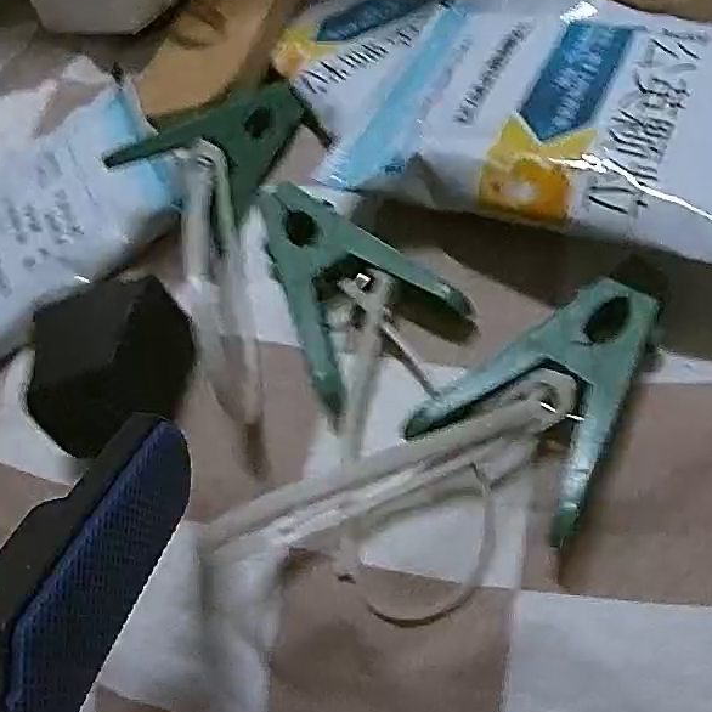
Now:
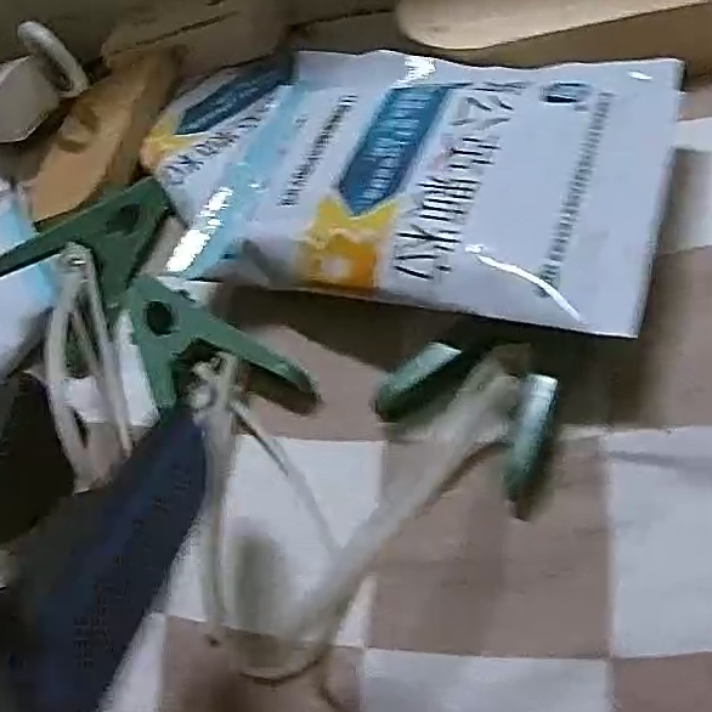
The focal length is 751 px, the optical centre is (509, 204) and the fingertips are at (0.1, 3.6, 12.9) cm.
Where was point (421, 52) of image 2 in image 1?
out of view
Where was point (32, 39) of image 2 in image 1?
out of view
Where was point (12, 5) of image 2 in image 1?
out of view
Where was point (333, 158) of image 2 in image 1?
[512, 83]
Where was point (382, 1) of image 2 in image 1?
out of view
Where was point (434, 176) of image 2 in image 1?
[626, 112]
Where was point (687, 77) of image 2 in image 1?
out of view
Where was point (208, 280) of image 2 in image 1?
[362, 192]
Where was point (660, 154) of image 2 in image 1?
out of view
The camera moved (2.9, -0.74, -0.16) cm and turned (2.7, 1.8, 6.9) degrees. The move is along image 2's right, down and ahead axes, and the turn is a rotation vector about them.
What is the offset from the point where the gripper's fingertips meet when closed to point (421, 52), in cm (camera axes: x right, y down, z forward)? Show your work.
Match in image 1: out of view, so can't triangulate
Estimated depth: about 17.5 cm
Right of the camera = (x - centre x) * depth / focal length = (421 - 509) * 17.5 / 751 = -2.1 cm
Down from the camera = (y - centre y) * depth / focal length = (52 - 204) * 17.5 / 751 = -3.5 cm
Offset = (right, down, depth) - fingertips = (-2.1, -3.5, 17.5) - (0.1, 3.6, 12.9) = (-2.2, -7.1, 4.6) cm
Is that point where the fingertips would close? no
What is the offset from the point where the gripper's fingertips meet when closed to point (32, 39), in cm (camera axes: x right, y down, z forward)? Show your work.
Match in image 1: out of view, so can't triangulate
Estimated depth: about 17.9 cm
Right of the camera: about -13.6 cm
Down from the camera: about -4.7 cm
Offset = (right, down, depth) - fingertips = (-13.6, -4.7, 17.9) - (0.1, 3.6, 12.9) = (-13.7, -8.3, 5.0) cm
Is that point where the fingertips would close? no
